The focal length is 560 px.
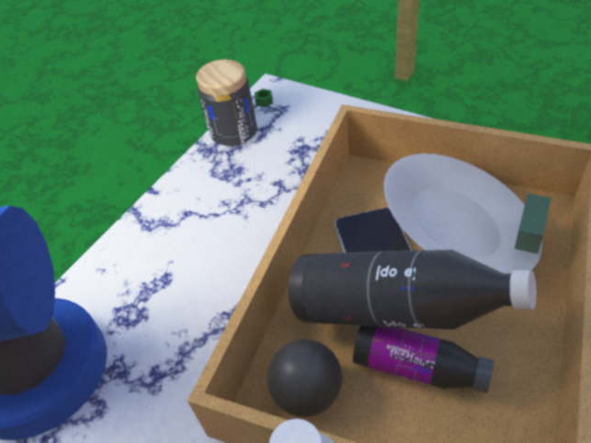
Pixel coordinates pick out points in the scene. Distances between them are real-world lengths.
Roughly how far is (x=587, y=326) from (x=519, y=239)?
12.0 centimetres

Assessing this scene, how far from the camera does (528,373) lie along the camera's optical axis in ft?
1.674

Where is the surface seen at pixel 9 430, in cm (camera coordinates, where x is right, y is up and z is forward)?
(-25.0, -18.3, 50.4)

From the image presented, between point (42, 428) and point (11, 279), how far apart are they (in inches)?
6.65

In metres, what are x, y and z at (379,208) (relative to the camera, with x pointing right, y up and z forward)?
(0.101, 0.016, 0.666)

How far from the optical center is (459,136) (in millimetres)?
646

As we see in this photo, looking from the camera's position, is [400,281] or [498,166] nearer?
[400,281]

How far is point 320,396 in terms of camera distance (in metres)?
0.466

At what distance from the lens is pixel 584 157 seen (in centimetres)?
60.5

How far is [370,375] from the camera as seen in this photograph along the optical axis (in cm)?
52.6

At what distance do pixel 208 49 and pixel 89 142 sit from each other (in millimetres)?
694

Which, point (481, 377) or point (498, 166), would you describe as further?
point (498, 166)

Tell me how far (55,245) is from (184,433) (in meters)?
1.419

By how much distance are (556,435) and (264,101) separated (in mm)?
564

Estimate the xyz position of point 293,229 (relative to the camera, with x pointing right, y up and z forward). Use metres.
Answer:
(-0.002, -0.008, 0.581)

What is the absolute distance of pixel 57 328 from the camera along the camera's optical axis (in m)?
0.537

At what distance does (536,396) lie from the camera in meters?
0.495

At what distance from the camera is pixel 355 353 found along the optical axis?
0.508m

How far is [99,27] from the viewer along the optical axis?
8.768ft

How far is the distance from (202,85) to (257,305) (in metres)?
0.314
